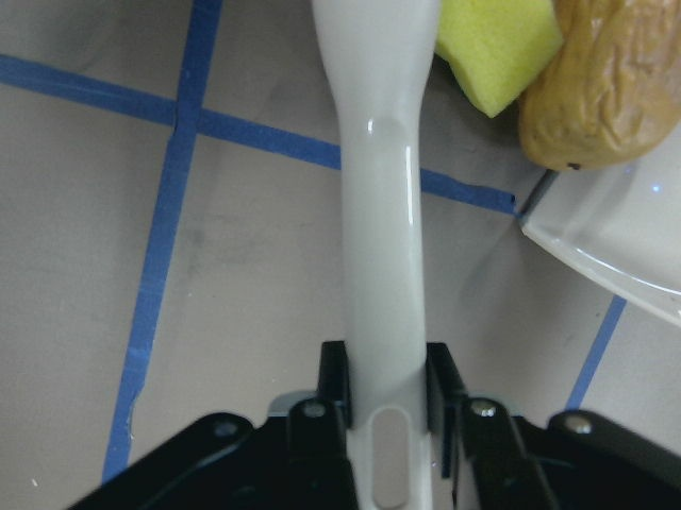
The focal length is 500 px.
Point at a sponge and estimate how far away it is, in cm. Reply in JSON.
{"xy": [497, 43], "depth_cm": 18.0}
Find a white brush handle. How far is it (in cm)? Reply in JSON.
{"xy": [377, 43], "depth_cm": 12.9}
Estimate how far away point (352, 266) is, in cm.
13.6
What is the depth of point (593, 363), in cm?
28.1
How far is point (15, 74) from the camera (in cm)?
17.5
